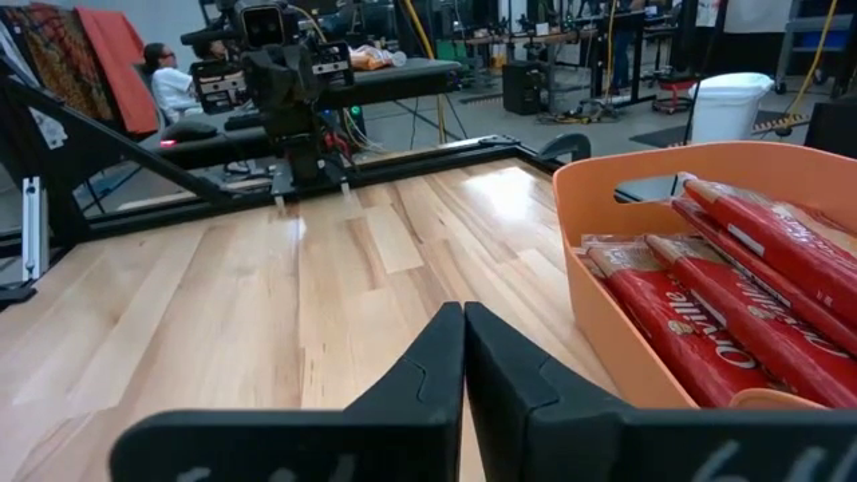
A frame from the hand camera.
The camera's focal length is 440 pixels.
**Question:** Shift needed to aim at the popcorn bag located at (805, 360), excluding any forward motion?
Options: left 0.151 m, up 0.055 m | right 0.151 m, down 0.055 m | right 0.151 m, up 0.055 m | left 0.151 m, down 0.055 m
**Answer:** right 0.151 m, down 0.055 m

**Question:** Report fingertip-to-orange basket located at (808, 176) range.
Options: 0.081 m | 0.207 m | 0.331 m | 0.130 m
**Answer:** 0.331 m

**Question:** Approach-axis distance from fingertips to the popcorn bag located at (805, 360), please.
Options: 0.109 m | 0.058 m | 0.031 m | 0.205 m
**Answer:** 0.058 m

